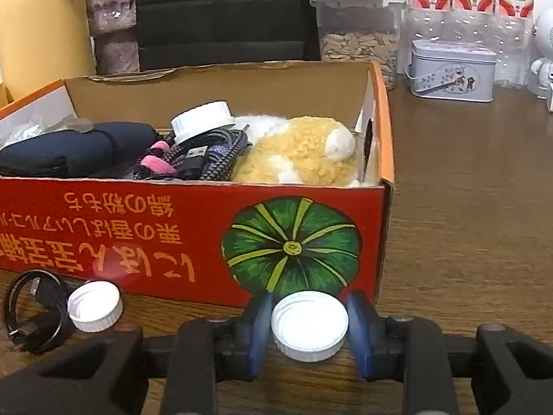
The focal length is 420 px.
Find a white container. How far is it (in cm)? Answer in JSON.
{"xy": [446, 70], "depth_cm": 47.5}
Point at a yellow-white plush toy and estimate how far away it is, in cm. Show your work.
Location: (304, 149)
Opposite edges: (250, 149), (356, 152)
Size in pixels = √((356 − 250)² + (152 − 149)²) = 106 px
Real size ≈ 6.1 cm
Distance = focal length × real size / size in pixels = 420 × 6.1 / 106 = 24.2 cm
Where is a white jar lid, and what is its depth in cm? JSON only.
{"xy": [94, 305], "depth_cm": 18.5}
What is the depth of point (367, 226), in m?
0.16
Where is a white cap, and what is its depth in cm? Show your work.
Location: (207, 116)
Opposite edges: (173, 130), (229, 111)
Size in pixels = √((229 − 173)² + (130 − 111)²) = 59 px
Real size ≈ 3.7 cm
Distance = focal length × real size / size in pixels = 420 × 3.7 / 59 = 26.3 cm
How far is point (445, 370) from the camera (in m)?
0.07
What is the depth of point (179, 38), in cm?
54.6
